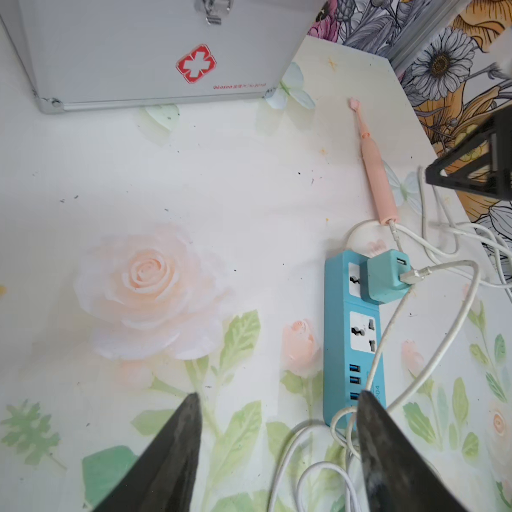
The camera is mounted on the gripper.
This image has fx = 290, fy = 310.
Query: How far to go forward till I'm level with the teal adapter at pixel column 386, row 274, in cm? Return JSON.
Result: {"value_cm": 17.5}
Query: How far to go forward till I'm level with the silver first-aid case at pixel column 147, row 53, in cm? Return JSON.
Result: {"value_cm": 21.7}
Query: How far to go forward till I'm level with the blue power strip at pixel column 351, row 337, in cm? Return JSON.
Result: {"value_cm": 14.8}
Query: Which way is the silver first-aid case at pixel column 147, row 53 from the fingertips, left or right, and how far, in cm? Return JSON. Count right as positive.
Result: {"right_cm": -11.1}
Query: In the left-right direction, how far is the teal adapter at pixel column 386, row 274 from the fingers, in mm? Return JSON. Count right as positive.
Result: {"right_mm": 101}
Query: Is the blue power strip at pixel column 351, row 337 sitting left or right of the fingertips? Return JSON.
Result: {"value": "right"}
